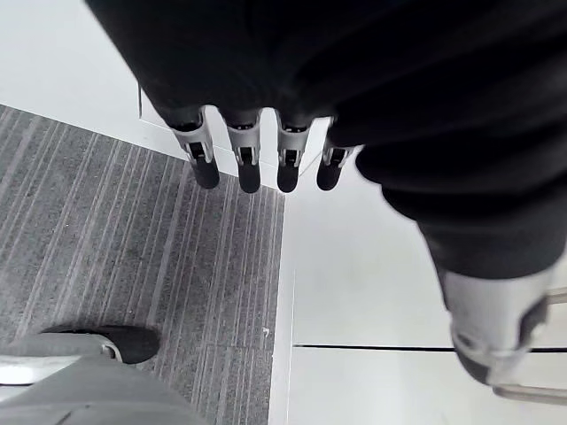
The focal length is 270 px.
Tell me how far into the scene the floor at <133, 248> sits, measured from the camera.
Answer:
22.2 inches.
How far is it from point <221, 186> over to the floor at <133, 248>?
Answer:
9.8 inches.
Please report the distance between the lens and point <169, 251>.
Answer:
23.3 inches.
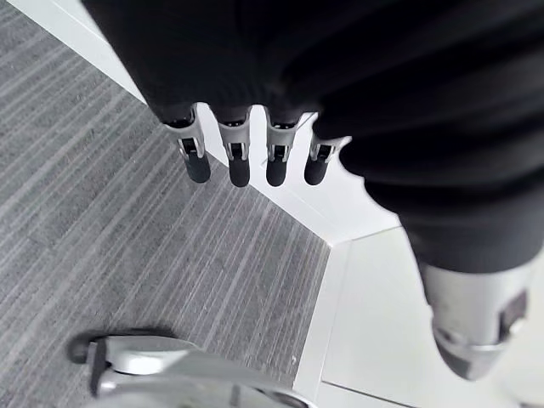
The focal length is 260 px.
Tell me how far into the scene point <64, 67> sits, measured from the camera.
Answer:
23.1 inches.
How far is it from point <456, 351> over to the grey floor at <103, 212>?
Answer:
25.0 inches.
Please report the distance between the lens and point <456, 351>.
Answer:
4.9 inches.
